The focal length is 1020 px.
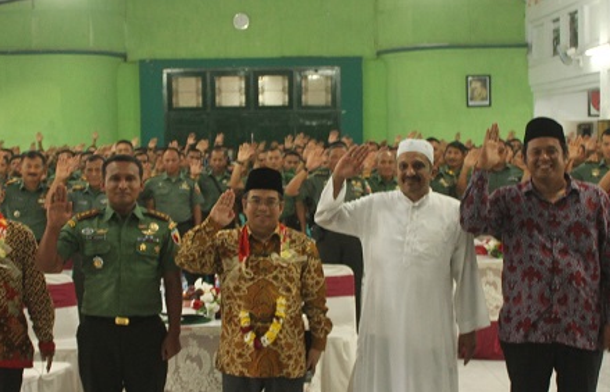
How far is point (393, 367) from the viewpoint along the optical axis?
15.3ft

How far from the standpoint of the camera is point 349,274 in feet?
22.3

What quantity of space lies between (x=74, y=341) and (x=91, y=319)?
6.09 feet

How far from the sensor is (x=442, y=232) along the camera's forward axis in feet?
15.2

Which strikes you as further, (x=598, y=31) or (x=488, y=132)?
(x=598, y=31)

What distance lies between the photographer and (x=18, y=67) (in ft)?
71.4

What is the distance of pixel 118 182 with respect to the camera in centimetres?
465

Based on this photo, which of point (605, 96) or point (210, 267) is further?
point (605, 96)

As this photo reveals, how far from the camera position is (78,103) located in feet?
71.2

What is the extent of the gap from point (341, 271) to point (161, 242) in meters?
2.54

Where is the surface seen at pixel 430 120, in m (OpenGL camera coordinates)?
(2.69, 1.63, -22.29)

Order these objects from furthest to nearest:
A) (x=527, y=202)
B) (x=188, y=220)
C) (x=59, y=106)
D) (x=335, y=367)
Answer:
(x=59, y=106), (x=188, y=220), (x=335, y=367), (x=527, y=202)

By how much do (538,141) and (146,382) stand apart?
2061mm

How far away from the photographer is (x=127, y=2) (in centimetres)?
2235

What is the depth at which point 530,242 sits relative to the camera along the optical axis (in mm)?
4507

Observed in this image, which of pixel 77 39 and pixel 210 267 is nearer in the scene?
pixel 210 267

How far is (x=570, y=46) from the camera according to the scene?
63.3 feet

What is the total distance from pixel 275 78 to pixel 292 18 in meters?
1.35

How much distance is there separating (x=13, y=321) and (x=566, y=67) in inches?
651

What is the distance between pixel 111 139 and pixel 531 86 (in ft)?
30.0

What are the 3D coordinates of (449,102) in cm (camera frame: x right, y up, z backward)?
(310, 201, -2223)

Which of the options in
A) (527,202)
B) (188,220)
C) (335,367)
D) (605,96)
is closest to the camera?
(527,202)

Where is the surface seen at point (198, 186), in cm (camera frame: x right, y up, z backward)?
(-115, 10, -1099)
